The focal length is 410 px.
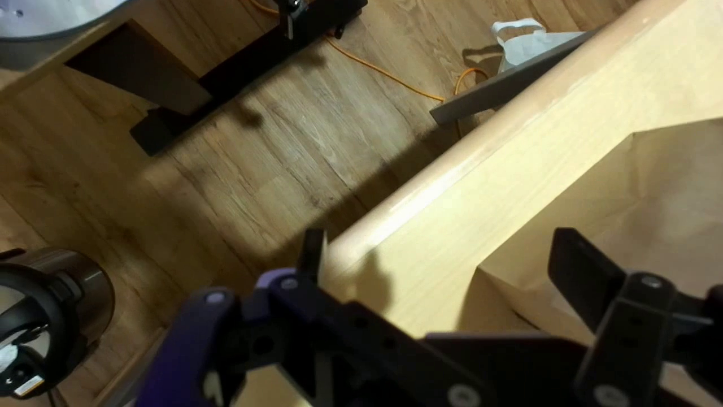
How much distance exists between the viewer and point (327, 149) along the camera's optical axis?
113.9 centimetres

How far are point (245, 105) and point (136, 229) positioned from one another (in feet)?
1.41

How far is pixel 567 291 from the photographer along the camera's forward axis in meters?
0.15

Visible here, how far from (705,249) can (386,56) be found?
1.02 m

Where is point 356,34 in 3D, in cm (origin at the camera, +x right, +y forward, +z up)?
(-2.2, 113.0, 46.5)

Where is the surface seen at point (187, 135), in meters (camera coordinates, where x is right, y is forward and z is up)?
(-0.459, 1.075, 0.180)

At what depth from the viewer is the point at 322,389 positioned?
98 mm

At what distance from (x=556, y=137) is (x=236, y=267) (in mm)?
922

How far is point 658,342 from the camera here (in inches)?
3.38

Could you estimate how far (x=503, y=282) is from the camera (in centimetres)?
35.7

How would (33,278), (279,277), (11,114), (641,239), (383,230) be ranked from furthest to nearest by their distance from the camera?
(11,114) > (33,278) > (383,230) > (641,239) > (279,277)

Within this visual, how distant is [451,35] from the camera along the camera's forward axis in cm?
117.7

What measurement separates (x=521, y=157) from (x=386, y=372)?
37.2cm

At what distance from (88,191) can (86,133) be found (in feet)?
0.48

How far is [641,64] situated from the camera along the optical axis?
42.3 cm

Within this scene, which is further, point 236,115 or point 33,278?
point 236,115

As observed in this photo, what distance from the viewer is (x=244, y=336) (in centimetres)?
11.0

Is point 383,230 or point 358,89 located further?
point 358,89

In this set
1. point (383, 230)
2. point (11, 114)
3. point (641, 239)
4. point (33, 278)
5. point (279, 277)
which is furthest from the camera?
point (11, 114)

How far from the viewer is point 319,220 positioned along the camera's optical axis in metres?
1.15

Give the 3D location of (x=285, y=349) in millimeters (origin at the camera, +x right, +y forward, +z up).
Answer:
(-22, 116, -40)

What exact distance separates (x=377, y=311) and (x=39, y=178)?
1045 millimetres

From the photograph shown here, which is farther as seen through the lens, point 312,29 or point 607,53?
point 312,29
